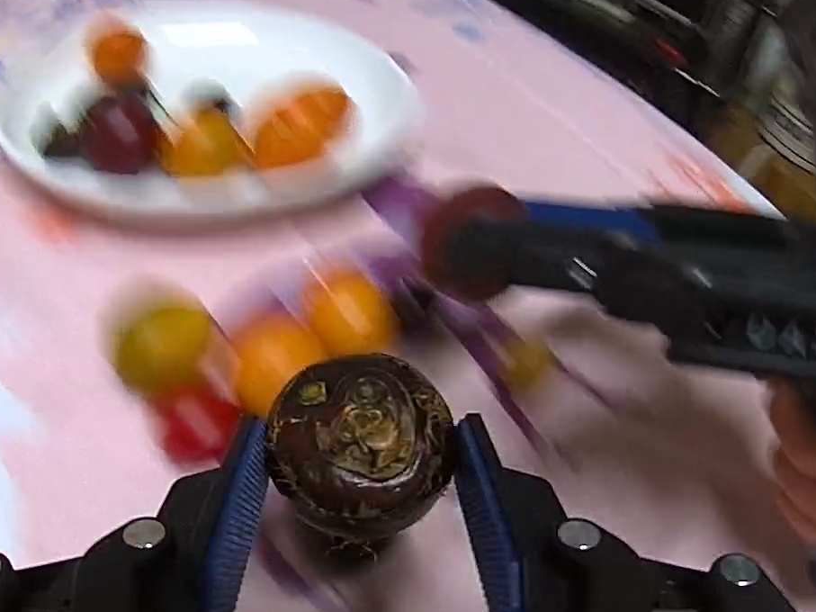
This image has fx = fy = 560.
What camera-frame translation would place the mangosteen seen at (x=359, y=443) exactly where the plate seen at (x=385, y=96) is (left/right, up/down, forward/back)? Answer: 2cm to the right / 16cm up / 23cm forward
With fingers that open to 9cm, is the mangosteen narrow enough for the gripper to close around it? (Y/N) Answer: Y
